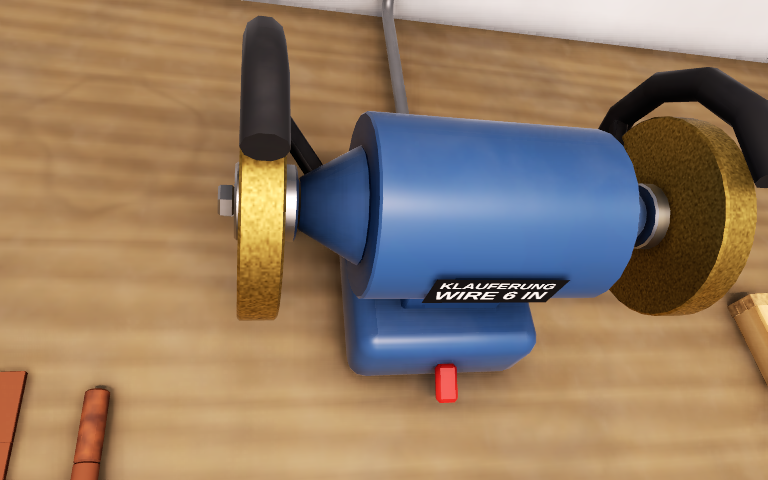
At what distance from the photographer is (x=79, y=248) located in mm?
478

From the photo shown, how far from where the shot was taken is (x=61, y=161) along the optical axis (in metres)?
0.515

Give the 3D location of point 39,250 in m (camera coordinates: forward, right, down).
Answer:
(0.469, -0.284, 0.009)

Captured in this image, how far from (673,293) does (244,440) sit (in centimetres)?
33.2

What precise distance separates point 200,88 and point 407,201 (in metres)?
0.365

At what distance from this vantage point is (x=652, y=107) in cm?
44.6

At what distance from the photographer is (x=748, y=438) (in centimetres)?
52.7

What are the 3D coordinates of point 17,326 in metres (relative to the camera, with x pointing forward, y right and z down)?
(0.436, -0.281, 0.066)

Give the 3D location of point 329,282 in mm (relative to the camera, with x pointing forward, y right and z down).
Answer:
(513, -49, 38)

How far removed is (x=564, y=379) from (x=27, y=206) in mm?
495

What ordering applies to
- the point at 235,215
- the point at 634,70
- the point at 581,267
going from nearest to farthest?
the point at 235,215, the point at 581,267, the point at 634,70

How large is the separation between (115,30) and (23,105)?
0.132m

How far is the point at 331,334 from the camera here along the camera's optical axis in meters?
0.488

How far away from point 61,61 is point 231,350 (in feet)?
1.156

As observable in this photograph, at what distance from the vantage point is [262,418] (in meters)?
0.441

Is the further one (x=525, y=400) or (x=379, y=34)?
(x=379, y=34)

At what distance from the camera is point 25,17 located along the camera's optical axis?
0.589m

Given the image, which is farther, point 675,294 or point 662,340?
point 662,340

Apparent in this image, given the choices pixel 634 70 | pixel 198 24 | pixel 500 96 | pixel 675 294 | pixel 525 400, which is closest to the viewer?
pixel 675 294

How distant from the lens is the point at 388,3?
66.4cm

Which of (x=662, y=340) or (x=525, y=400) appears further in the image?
(x=662, y=340)

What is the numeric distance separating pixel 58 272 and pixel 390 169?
311 mm

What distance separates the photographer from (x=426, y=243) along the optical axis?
0.331m
